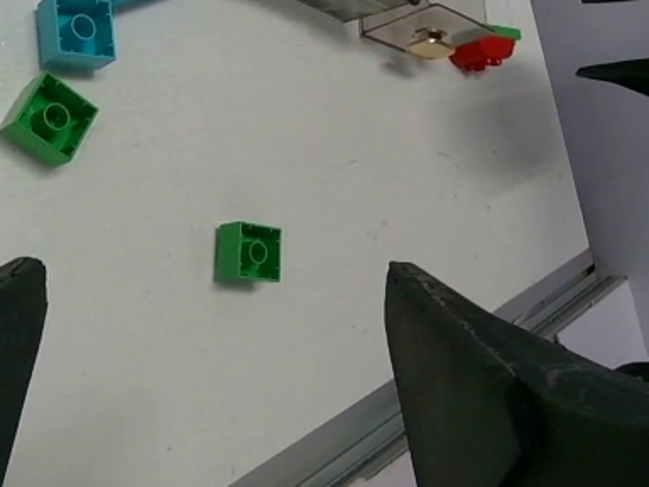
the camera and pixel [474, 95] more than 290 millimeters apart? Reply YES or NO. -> YES
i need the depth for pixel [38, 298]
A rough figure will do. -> 139 millimeters
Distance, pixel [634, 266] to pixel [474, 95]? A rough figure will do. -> 315 millimeters
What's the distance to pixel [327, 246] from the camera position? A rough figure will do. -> 451 millimeters
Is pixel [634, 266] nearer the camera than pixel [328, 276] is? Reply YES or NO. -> NO
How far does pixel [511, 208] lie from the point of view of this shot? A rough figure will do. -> 639 millimeters
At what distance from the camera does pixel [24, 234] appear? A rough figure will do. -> 300 millimeters
